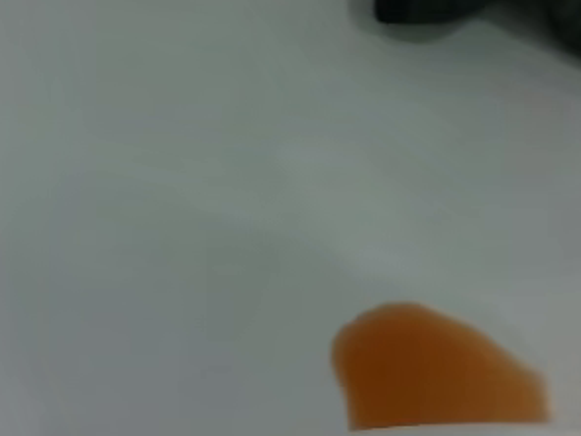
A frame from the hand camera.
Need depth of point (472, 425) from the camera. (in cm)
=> 26.2 centimetres
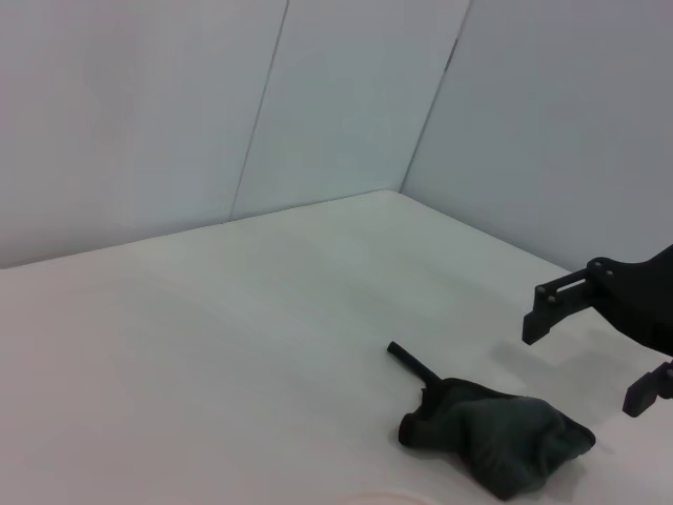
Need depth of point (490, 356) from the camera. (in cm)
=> 53.9 centimetres
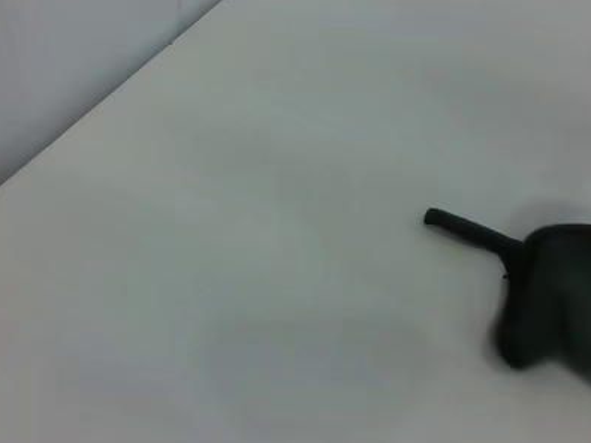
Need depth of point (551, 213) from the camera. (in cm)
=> 50.3 centimetres
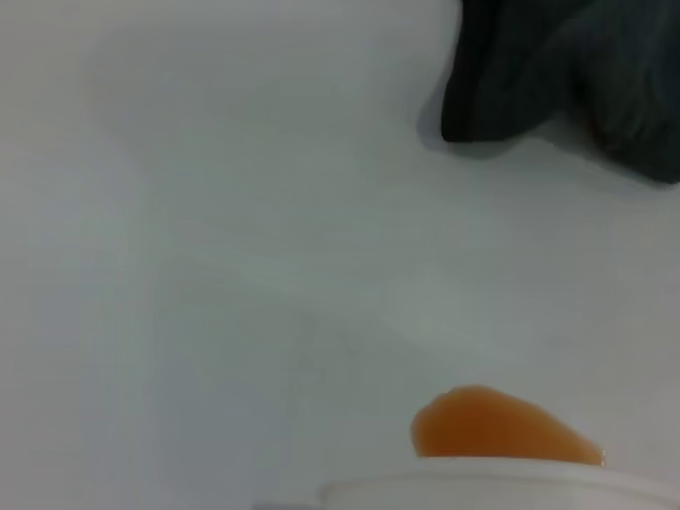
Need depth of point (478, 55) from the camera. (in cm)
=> 29.5 centimetres
